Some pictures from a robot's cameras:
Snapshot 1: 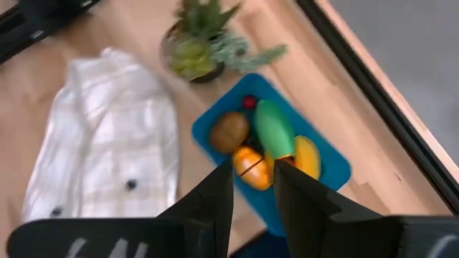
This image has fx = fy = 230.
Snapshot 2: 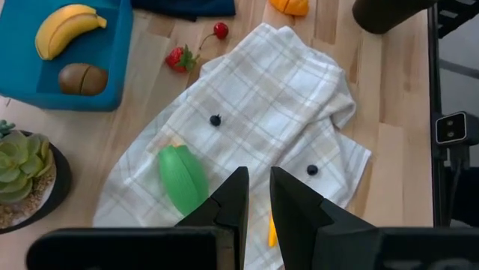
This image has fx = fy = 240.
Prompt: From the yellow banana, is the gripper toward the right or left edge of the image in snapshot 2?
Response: Right.

